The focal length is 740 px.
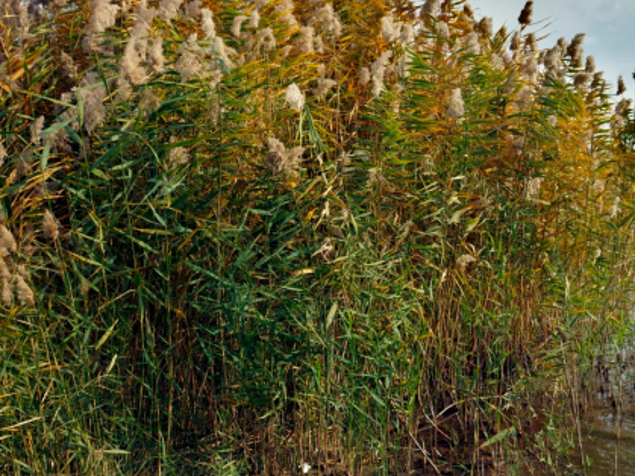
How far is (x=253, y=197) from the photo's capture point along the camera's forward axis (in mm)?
4635

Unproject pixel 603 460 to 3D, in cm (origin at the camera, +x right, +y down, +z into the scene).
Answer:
(250, 194, 602)

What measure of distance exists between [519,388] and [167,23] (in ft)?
11.0

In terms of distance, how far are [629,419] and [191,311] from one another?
4.96 meters

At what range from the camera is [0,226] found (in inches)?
165

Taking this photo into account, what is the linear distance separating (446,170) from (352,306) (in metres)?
1.28

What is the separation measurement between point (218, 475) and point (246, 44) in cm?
276

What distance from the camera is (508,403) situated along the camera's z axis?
4.69 meters

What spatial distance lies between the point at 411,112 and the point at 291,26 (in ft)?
3.21

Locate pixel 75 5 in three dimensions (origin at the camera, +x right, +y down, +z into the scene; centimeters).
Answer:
(-161, -157, 558)

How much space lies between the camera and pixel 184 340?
4.68 meters

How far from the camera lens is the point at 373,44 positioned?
566cm

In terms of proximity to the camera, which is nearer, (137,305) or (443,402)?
(137,305)

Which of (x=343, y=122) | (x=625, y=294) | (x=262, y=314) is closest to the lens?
(x=262, y=314)

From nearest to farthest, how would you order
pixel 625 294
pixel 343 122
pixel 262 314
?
pixel 262 314 → pixel 343 122 → pixel 625 294

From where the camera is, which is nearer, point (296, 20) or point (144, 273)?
point (144, 273)

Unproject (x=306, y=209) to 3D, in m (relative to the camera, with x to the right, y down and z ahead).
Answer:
(-0.04, -0.16, 4.50)

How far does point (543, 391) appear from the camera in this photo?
214 inches

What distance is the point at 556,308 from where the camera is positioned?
210 inches

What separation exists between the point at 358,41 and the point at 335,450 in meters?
3.01

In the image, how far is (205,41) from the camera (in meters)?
4.62

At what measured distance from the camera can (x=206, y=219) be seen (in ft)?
14.9
